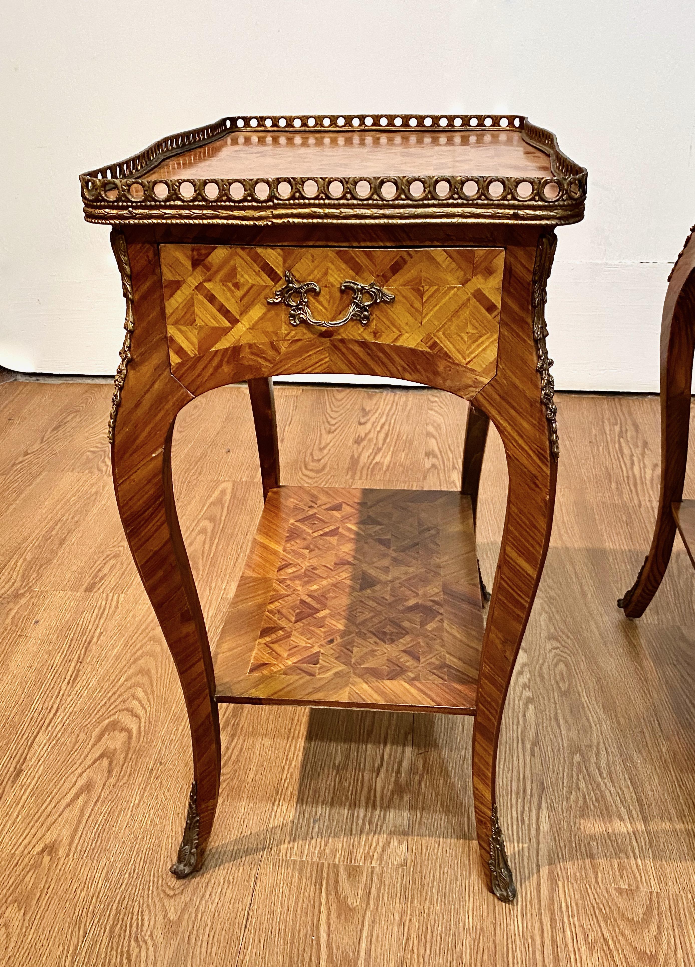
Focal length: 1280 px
| farthest of the brass sabot foot located at (188,840) and the curved table leg located at (521,524) | the brass sabot foot |
| lens-to-cabriole leg located at (162,528) distance | 107.6 centimeters |
| the table top located at (343,172) depth (from camera) | 108.0 centimeters |
